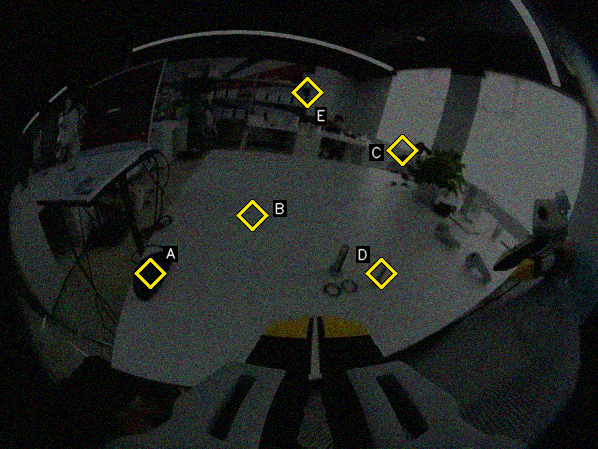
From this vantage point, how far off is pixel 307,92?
4644 mm

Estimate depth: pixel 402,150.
3273 mm

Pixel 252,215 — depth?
520 mm

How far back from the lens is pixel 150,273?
254 mm

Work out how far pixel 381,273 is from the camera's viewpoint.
373 mm

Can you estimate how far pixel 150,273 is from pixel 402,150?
3931 mm

